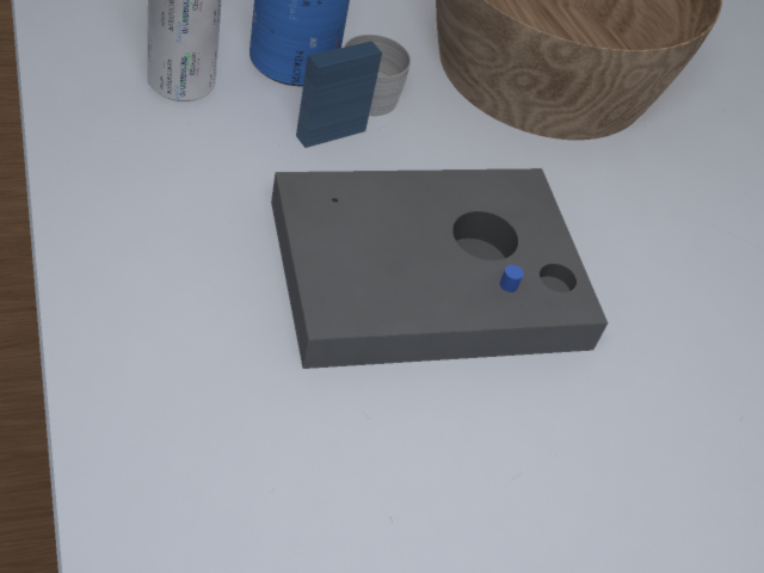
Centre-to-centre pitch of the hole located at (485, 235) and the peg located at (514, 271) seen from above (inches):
1.8
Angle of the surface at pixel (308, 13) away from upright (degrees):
0
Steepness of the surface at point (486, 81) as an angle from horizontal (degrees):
75
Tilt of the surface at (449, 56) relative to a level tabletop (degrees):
74
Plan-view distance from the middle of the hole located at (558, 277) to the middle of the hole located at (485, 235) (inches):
2.3
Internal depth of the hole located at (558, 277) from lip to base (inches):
0.5
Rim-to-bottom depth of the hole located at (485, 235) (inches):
1.1
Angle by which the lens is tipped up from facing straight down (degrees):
42
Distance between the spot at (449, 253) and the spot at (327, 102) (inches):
6.2
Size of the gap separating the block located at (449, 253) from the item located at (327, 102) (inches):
2.2
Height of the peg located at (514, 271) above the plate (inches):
0.5
